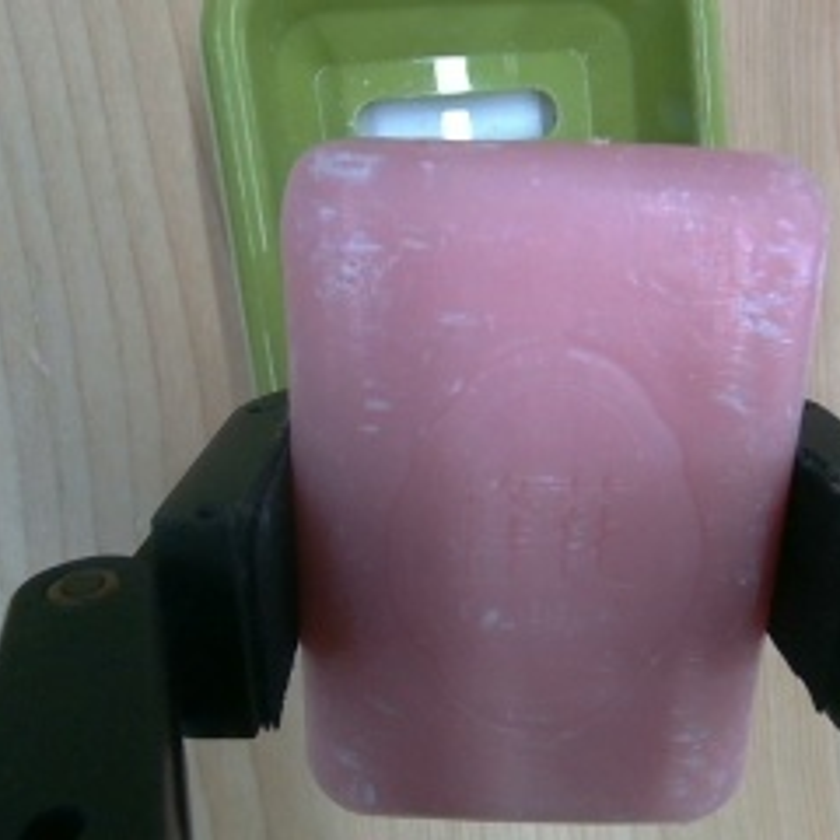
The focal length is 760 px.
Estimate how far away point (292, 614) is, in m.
0.079
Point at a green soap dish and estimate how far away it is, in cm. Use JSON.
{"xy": [575, 71], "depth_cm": 16.1}
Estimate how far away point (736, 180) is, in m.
0.064
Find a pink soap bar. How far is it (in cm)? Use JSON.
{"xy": [554, 295], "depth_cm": 6.7}
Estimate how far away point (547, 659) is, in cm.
7.7
